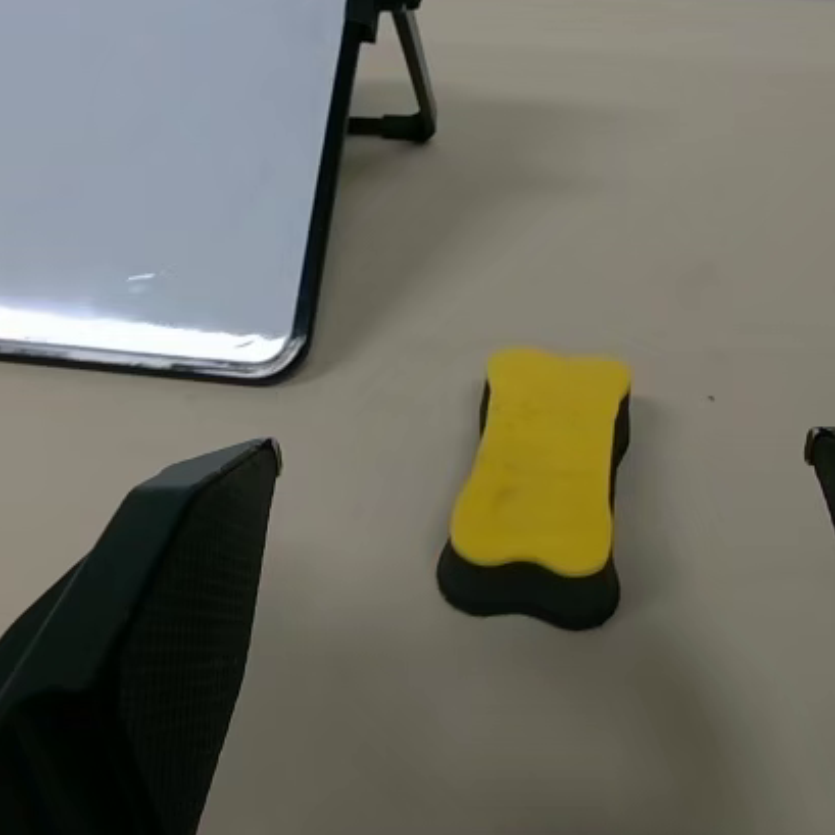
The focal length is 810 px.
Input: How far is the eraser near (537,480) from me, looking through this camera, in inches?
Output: About 6.6 in
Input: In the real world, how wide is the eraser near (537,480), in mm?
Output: About 30 mm
